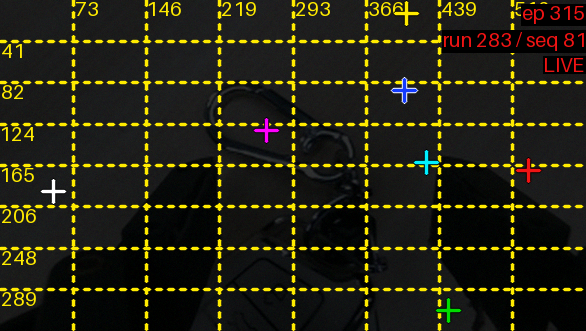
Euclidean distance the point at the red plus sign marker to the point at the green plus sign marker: 5 cm
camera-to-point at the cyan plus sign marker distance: 13 cm
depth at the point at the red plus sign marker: 13 cm
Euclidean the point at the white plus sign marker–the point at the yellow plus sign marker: 12 cm
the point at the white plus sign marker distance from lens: 12 cm
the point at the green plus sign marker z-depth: 12 cm
